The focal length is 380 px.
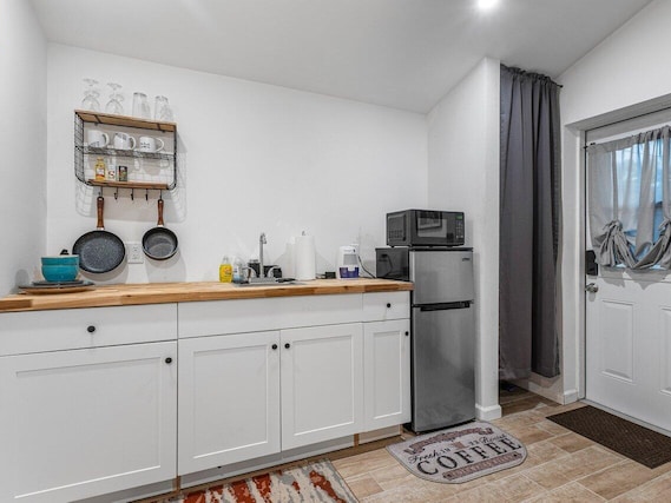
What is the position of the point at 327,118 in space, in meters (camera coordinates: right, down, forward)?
(-0.06, -1.00, 2.85)

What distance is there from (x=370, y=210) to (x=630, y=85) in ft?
6.22

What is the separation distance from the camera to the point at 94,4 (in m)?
1.98

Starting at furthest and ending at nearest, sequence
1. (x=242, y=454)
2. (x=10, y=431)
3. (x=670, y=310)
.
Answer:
(x=670, y=310)
(x=242, y=454)
(x=10, y=431)

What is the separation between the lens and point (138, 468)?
178 cm

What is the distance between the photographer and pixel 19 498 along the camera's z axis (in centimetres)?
160

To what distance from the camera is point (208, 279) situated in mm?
2499

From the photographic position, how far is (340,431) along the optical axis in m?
2.17

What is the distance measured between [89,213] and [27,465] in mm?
1289

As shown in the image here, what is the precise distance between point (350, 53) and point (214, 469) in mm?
2584

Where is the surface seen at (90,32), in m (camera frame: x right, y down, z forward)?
(-1.35, -1.21, 2.13)

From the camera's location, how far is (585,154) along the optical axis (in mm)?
2854

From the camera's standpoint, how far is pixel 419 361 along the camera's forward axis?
2361 millimetres

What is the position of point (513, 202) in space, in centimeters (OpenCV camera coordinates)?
(128, -35, 267)

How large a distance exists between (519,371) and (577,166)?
1636 millimetres

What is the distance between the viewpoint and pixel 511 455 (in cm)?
213

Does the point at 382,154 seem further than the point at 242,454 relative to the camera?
Yes

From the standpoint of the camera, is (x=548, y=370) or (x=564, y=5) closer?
(x=564, y=5)

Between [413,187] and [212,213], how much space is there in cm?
161

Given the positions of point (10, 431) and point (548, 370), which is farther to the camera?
point (548, 370)

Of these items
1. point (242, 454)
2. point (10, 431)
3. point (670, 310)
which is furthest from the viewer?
point (670, 310)

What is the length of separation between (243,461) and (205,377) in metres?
0.52

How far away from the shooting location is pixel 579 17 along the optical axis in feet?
7.74
